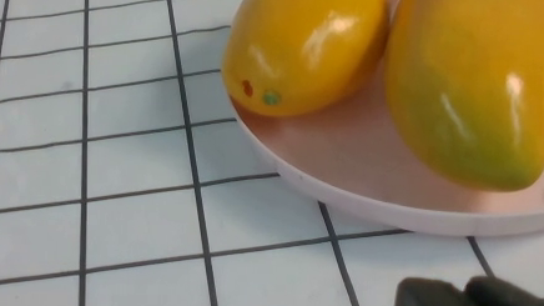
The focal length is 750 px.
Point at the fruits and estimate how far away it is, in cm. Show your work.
Location: (316, 21)
Opposite edges: (242, 4), (380, 45)
Apparent size = sqrt((380 - 242)^2 + (45 - 4)^2) = 144 px
True size: about 6.0 cm
Depth = focal length * true size / apparent size = 750 * 6.0 / 144 = 31.2 cm
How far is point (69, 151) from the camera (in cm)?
34.7
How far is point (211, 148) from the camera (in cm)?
33.5
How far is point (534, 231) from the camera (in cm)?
27.6
